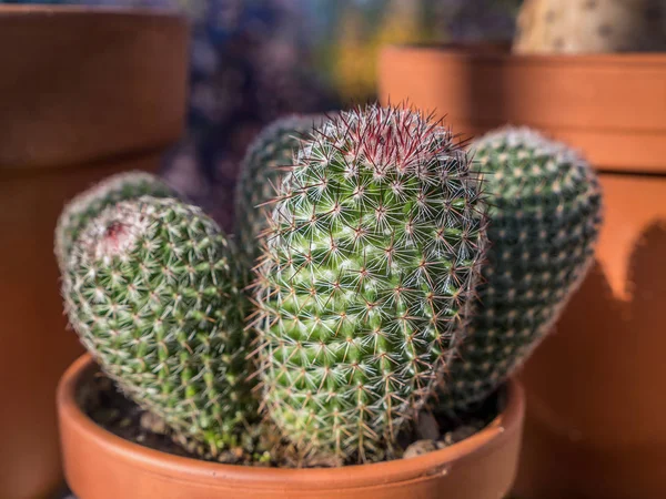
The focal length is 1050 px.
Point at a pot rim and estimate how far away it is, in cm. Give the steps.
Pixel: (283, 474)
Edge pixels: (60, 417), (520, 430)
Size in pixels = sqrt((520 - 60)^2 + (430 - 417)^2) = 460 px
Actual size: about 11.8 cm
Distance = focal length * actual size / size in pixels = 1050 * 11.8 / 460 = 26.9 cm
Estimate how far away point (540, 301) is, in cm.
30.9
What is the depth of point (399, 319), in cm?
26.0
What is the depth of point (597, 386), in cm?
37.6
